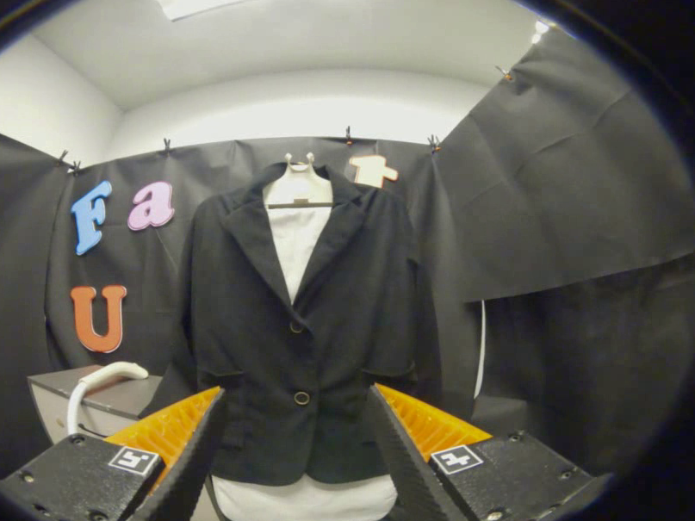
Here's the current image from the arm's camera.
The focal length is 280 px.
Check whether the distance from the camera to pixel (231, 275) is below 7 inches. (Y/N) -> N
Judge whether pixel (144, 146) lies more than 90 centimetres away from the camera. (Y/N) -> Y
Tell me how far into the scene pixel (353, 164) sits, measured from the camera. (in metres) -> 1.012 metres
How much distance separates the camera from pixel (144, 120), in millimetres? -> 1144 millimetres
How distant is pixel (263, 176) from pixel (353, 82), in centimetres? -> 125.8 centimetres
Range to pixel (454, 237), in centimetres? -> 97.2 centimetres
